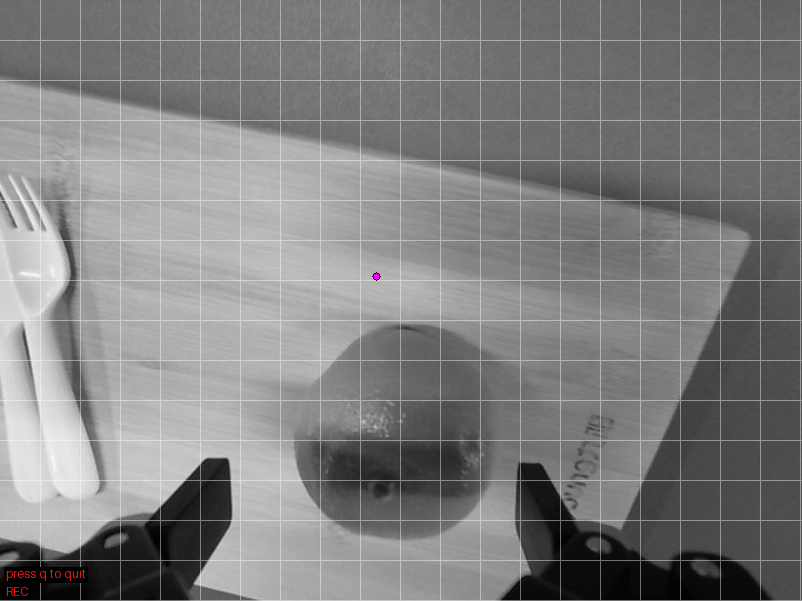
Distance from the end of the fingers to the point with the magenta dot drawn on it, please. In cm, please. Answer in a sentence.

Right now, the point with the magenta dot drawn on it is 7.9cm from the gripper tips.

